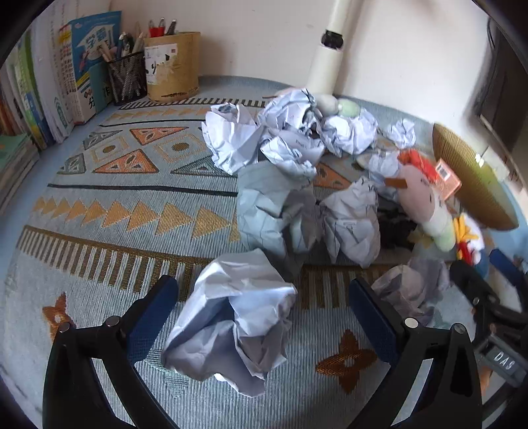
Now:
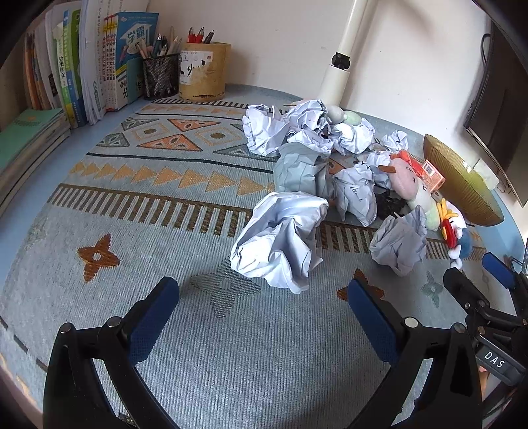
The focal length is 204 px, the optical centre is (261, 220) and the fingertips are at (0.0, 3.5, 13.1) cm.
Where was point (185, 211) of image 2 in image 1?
[132, 265]
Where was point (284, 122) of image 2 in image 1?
[255, 126]
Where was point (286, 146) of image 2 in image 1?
[249, 171]
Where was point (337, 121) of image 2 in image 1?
[330, 113]
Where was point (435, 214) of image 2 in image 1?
[451, 234]
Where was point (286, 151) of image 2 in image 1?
[246, 182]
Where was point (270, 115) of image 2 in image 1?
[234, 120]
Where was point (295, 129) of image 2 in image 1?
[272, 132]
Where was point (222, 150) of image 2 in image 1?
[182, 168]
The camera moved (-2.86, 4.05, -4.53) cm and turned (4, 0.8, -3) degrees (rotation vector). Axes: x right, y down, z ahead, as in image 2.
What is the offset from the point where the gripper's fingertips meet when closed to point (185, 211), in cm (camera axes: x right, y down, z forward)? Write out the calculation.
In image 1: (132, 265)
Lens distortion: too large to triangulate
Estimated depth ≈ 15.5 cm
Right of the camera ≈ -6.1 cm
Down from the camera ≈ -0.7 cm
Offset = (right, down, depth) − fingertips = (-6.1, -0.7, 15.5) − (0.0, 3.5, 13.1) = (-6.1, -4.2, 2.4) cm
Between the fingers? no
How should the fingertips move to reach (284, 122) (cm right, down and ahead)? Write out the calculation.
In image 1: (255, 126)
Lens distortion: too large to triangulate
Estimated depth ≈ 19.9 cm
Right of the camera ≈ 2.5 cm
Down from the camera ≈ -10.4 cm
Offset = (right, down, depth) − fingertips = (2.5, -10.4, 19.9) − (0.0, 3.5, 13.1) = (2.5, -13.9, 6.8) cm
Between the fingers? no
